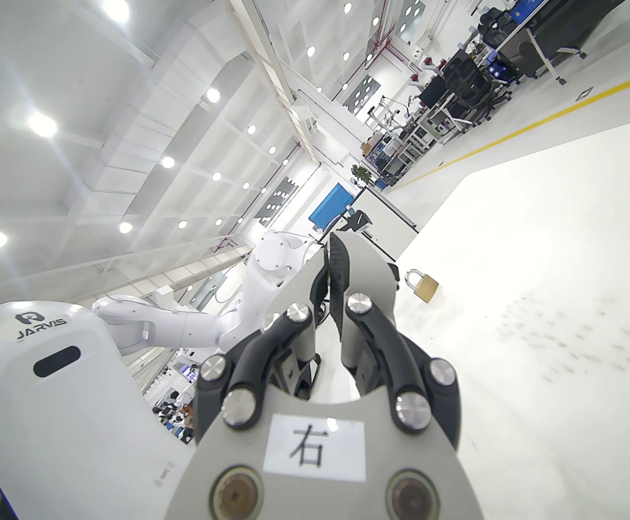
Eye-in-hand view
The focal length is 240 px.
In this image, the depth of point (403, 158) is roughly 5.394 meters.
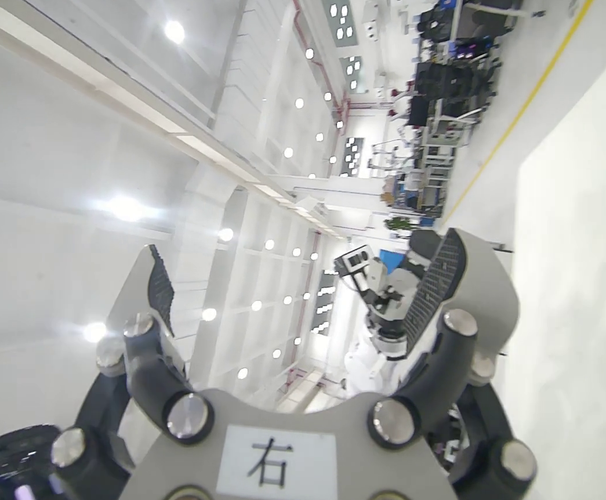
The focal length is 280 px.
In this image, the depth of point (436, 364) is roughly 0.073 meters.
